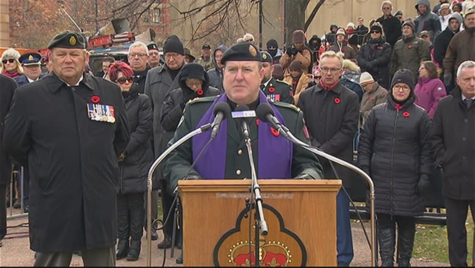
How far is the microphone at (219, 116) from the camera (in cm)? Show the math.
Edges: (218, 102), (214, 137)
True size across the line of sight ≈ 20.0 cm
Size in pixels = sqrt((218 - 214)^2 + (137 - 102)^2) = 35 px
Focal length ≈ 640 px
Distance from the camera = focal length * true size / size in pixels = 640 * 20.0 / 35 = 365.7 cm
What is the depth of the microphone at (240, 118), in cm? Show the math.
Edges: (242, 104), (242, 135)
True size across the line of sight ≈ 17.3 cm
Size in pixels = 135 - 104 = 31 px
Distance from the camera = focal length * true size / size in pixels = 640 * 17.3 / 31 = 357.2 cm
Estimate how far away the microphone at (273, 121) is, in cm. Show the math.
Edges: (260, 104), (286, 138)
True size across the line of sight ≈ 25.0 cm
Size in pixels = sqrt((286 - 260)^2 + (138 - 104)^2) = 43 px
Distance from the camera = focal length * true size / size in pixels = 640 * 25.0 / 43 = 372.1 cm
